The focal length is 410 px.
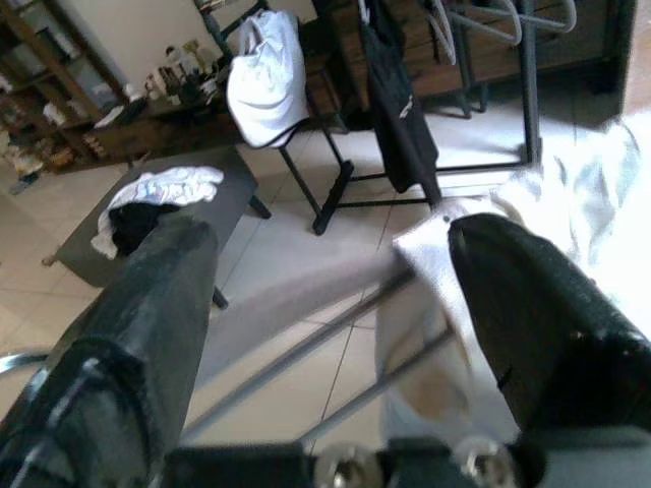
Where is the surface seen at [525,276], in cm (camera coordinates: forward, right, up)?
(7.0, 3.4, -0.6)

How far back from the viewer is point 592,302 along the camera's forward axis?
0.06m

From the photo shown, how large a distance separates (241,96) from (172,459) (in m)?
1.06

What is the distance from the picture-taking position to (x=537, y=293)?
67mm

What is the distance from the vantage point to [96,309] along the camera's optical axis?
0.06 meters

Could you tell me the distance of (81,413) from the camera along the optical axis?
0.06 metres

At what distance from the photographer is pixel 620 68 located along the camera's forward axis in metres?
1.02

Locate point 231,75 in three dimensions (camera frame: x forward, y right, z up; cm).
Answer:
(100.3, -23.6, 40.6)

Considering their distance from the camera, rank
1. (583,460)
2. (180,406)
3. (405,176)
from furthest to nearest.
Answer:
(405,176), (180,406), (583,460)

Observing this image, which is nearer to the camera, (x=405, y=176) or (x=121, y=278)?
(x=121, y=278)

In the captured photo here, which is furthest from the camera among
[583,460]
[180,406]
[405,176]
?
[405,176]

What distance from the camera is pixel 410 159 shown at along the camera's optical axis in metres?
0.97

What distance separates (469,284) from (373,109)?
0.89 metres

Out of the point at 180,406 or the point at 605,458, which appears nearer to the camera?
the point at 605,458

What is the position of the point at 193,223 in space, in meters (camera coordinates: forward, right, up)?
(0.090, -0.029, 0.004)

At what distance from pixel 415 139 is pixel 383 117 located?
0.356 ft

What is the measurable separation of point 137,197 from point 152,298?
1242mm

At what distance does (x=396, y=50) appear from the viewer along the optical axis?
91.3 cm

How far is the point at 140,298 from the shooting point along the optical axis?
6.4 centimetres

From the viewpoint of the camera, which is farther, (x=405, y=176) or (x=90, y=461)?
(x=405, y=176)

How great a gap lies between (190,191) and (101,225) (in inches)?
11.74

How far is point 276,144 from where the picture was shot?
3.682ft
